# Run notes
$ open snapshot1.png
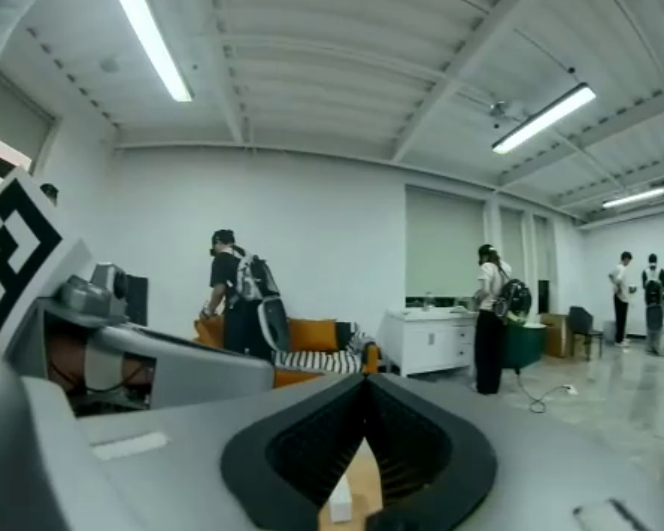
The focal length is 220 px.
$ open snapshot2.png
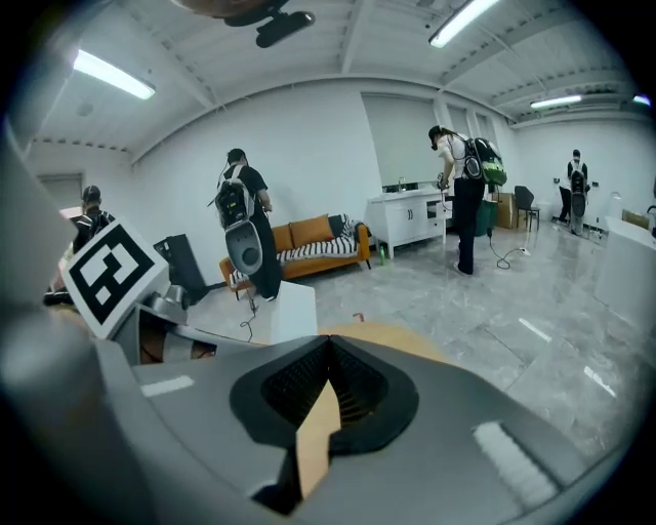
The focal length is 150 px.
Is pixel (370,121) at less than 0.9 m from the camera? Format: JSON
{"answer": false}

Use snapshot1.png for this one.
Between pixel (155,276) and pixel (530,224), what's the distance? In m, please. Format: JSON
{"answer_m": 5.67}

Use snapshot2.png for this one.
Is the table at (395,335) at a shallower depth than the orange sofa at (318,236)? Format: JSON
{"answer": true}

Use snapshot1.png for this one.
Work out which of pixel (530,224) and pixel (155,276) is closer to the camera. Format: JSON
{"answer": "pixel (155,276)"}

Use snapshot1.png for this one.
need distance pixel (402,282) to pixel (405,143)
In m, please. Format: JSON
{"answer_m": 1.65}

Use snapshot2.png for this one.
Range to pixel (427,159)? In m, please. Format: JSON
{"answer_m": 2.12}

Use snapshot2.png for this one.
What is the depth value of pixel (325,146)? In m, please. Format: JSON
{"answer_m": 1.82}

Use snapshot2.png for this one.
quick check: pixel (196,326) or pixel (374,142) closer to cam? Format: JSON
{"answer": "pixel (196,326)"}

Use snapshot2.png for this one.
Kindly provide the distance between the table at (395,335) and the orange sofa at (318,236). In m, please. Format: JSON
{"answer_m": 1.64}

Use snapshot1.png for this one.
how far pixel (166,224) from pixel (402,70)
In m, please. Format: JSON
{"answer_m": 2.94}

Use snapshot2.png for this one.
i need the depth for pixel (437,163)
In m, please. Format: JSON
{"answer_m": 2.15}

